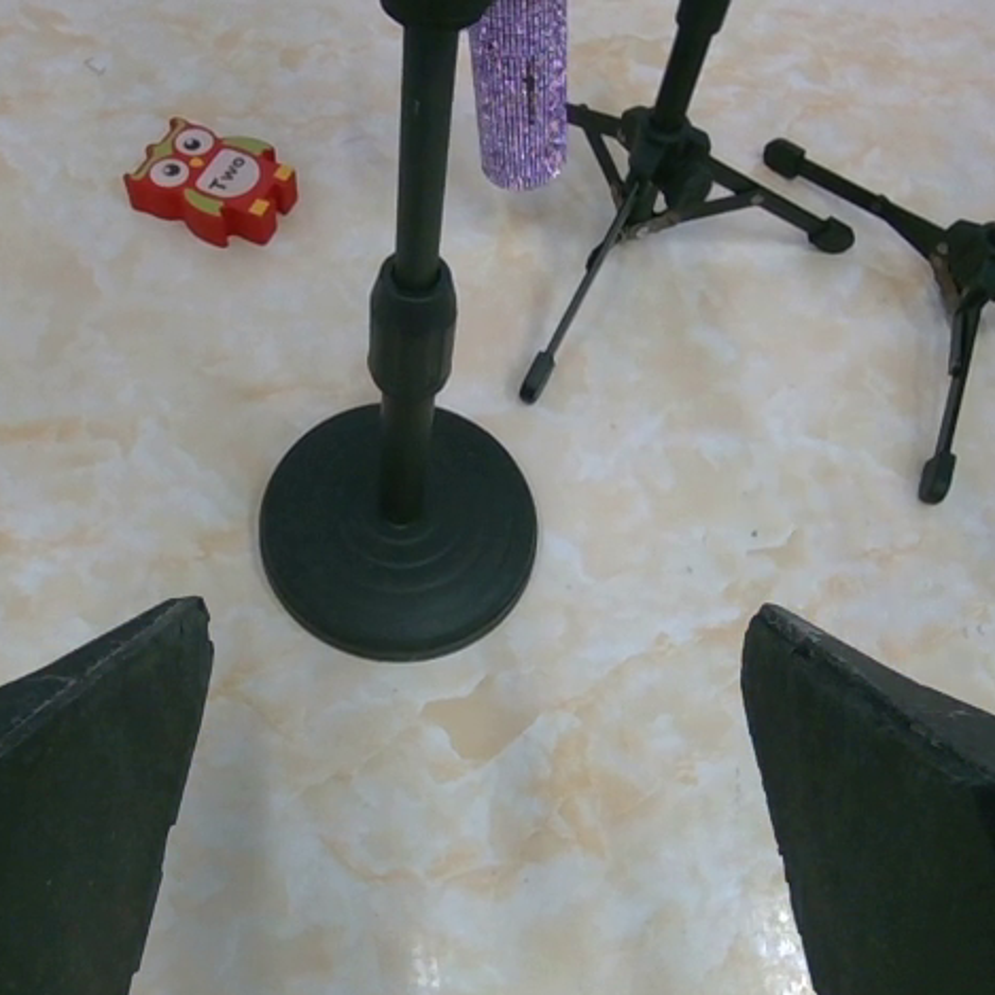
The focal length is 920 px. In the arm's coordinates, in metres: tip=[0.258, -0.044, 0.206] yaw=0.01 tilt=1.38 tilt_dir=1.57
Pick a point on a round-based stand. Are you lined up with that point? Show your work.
Round-based stand: pixel (397, 592)
Spot straight below the gripper: (422, 835)
Gap right in the picture ~ -0.012 m
Gap up in the picture ~ 0.084 m
Picture right, in the arm's axes = (cos(yaw), sin(yaw)) = (cos(0.01), sin(0.01)) = (1.000, 0.010)
Picture up, in the arm's axes = (-sin(yaw), cos(yaw)) = (-0.010, 1.000)
Move = gap right * picture right + gap up * picture up = -0.012 * (1.000, 0.010) + 0.084 * (-0.010, 1.000) = (-0.013, 0.084) m
Goal = tip + move = (0.258, -0.044) + (-0.013, 0.084) = (0.245, 0.040) m
Length of the move = sqrt((-0.013)**2 + 0.084**2) = 0.085 m
Lined up (within 0.02 m)? 0.085 >= 0.02, so no
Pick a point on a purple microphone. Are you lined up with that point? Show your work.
Purple microphone: pixel (516, 153)
Spot straight below the gripper: (422, 835)
Gap right in the picture ~ 0.031 m
Gap up in the picture ~ 0.264 m
Picture right, in the arm's axes = (cos(yaw), sin(yaw)) = (cos(0.01), sin(0.01)) = (1.000, 0.010)
Picture up, in the arm's axes = (-sin(yaw), cos(yaw)) = (-0.010, 1.000)
Move = gap right * picture right + gap up * picture up = 0.031 * (1.000, 0.010) + 0.264 * (-0.010, 1.000) = (0.028, 0.264) m
Goal = tip + move = (0.258, -0.044) + (0.028, 0.264) = (0.286, 0.220) m
Length of the move = sqrt(0.028**2 + 0.264**2) = 0.265 m
Lined up (within 0.02 m)? 0.265 >= 0.02, so no
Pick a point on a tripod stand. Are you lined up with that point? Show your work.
Tripod stand: pixel (673, 170)
Spot straight below the gripper: (422, 835)
Gap right in the picture ~ 0.100 m
Gap up in the picture ~ 0.267 m
Picture right, in the arm's axes = (cos(yaw), sin(yaw)) = (cos(0.01), sin(0.01)) = (1.000, 0.010)
Picture up, in the arm's axes = (-sin(yaw), cos(yaw)) = (-0.010, 1.000)
Move = gap right * picture right + gap up * picture up = 0.100 * (1.000, 0.010) + 0.267 * (-0.010, 1.000) = (0.097, 0.268) m
Goal = tip + move = (0.258, -0.044) + (0.097, 0.268) = (0.355, 0.224) m
Length of the move = sqrt(0.097**2 + 0.268**2) = 0.285 m
Lined up (within 0.02 m)? 0.285 >= 0.02, so no
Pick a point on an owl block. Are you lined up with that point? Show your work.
Owl block: pixel (211, 181)
Spot straight below the gripper: (422, 835)
Gap right in the picture ~ -0.107 m
Gap up in the picture ~ 0.285 m
Picture right, in the arm's axes = (cos(yaw), sin(yaw)) = (cos(0.01), sin(0.01)) = (1.000, 0.010)
Picture up, in the arm's axes = (-sin(yaw), cos(yaw)) = (-0.010, 1.000)
Move = gap right * picture right + gap up * picture up = -0.107 * (1.000, 0.010) + 0.285 * (-0.010, 1.000) = (-0.110, 0.284) m
Goal = tip + move = (0.258, -0.044) + (-0.110, 0.284) = (0.148, 0.240) m
Length of the move = sqrt((-0.110)**2 + 0.284**2) = 0.305 m
Lined up (within 0.02 m)? 0.305 >= 0.02, so no
